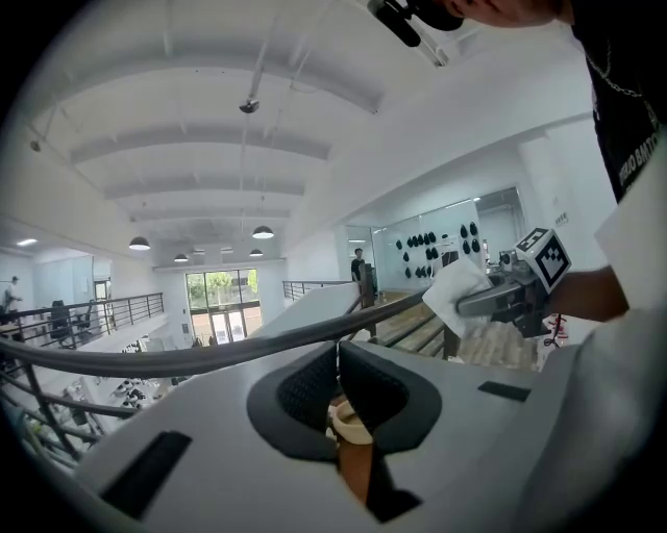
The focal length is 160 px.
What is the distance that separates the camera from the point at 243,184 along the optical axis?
3408mm

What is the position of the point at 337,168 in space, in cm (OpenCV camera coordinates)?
(4.7, -196.0, 285.6)

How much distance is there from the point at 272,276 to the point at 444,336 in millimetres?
6241

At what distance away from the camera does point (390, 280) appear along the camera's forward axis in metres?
4.307

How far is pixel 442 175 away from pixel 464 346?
2216mm

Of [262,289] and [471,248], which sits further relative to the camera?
[262,289]

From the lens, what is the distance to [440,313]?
22.0 cm

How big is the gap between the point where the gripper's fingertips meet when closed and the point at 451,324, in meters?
0.211

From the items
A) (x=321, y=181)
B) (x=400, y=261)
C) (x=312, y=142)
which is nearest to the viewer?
(x=312, y=142)

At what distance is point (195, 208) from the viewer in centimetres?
366.2

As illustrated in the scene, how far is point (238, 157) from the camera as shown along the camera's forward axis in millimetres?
2546

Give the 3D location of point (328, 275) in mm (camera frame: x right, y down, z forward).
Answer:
(-146, 238, 3834)

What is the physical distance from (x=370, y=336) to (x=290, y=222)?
15.132 feet

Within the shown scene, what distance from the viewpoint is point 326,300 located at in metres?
2.126

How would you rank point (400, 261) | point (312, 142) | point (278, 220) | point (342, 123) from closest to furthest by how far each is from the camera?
point (342, 123)
point (312, 142)
point (400, 261)
point (278, 220)

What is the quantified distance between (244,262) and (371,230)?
16.012ft

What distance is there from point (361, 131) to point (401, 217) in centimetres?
219.2

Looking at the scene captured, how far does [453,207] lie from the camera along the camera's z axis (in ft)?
8.876

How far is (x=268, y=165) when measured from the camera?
3010mm

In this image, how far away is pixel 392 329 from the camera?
9.209ft

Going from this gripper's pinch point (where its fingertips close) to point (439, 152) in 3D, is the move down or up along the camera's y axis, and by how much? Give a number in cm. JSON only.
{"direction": "up", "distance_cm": 125.8}

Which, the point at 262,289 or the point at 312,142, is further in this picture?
the point at 262,289

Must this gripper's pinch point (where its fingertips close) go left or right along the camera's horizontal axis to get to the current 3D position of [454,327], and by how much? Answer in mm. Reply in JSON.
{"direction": "right", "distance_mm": 185}

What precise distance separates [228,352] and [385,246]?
14.494 ft

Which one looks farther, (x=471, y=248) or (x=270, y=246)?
(x=270, y=246)

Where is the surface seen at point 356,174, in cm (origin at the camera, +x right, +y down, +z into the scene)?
(37.0, -153.0, 240.0)

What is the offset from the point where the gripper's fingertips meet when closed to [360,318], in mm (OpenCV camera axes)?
(104, 179, 562)
